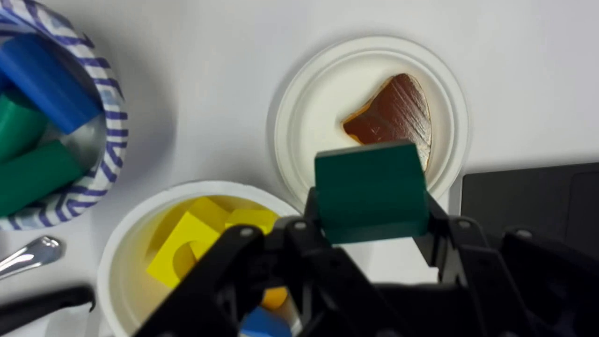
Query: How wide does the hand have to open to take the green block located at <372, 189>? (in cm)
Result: ~4.4cm
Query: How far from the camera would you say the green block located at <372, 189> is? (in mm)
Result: ~137mm
